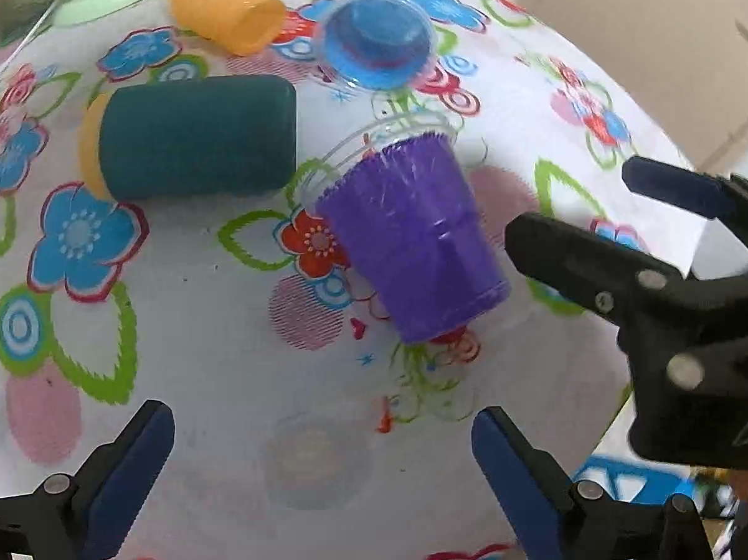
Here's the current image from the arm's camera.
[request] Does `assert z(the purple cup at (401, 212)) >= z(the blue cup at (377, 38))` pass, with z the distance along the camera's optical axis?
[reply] no
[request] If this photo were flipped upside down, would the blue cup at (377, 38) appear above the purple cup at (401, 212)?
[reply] no
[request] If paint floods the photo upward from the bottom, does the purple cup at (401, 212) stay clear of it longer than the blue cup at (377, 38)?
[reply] no
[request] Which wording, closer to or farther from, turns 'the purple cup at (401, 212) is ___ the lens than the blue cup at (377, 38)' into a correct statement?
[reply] closer to
